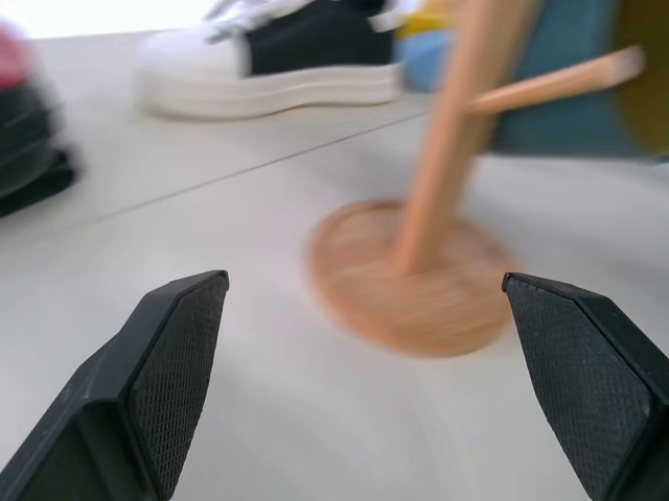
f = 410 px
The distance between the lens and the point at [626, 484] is 6.1 cm.
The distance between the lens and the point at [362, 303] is 21.1 cm.
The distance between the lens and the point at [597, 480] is 6.7 cm.
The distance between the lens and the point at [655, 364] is 6.1 cm.
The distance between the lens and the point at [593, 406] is 6.9 cm.
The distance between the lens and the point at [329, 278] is 22.4 cm.
